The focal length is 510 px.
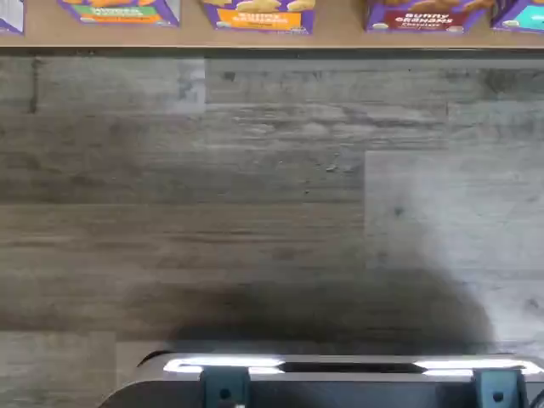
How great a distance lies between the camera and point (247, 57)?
0.790 m

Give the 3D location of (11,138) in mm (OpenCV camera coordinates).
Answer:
(-415, -115, 800)

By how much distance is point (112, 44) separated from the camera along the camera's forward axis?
72.3 cm

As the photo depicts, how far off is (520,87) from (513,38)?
9.2 centimetres

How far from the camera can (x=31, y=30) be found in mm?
722

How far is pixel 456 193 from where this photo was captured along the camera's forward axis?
2.574 ft

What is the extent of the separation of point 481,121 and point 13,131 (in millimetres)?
719

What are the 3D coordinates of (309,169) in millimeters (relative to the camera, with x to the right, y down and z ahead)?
(47, -67, 788)

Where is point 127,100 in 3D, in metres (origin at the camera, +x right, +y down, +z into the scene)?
(-0.235, -0.174, 0.795)

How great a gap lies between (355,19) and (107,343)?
1.988 feet

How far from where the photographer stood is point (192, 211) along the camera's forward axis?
79.3 cm

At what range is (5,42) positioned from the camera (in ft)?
2.381

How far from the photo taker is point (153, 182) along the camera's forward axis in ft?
2.607

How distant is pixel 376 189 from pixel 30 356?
0.596 meters

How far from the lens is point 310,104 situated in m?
0.788

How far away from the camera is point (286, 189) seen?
2.591ft

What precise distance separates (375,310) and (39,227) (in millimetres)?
535

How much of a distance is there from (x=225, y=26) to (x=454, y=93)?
356mm
